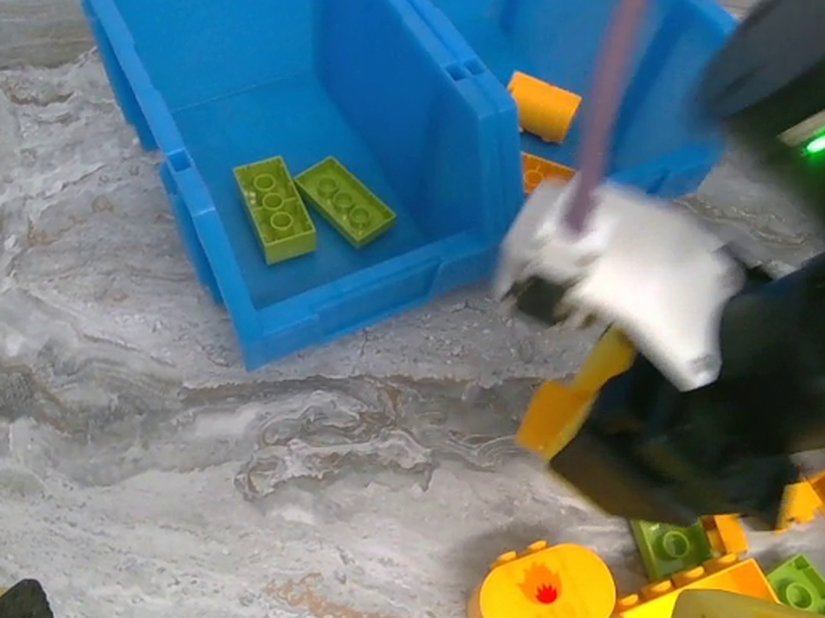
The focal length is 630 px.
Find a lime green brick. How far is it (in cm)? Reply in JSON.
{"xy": [671, 547], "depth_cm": 31.3}
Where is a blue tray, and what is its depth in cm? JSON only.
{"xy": [228, 84], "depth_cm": 44.0}
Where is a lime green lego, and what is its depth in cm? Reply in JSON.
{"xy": [334, 192], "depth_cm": 39.9}
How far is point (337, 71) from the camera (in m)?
0.420
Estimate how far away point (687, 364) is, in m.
0.201
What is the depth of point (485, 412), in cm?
35.5
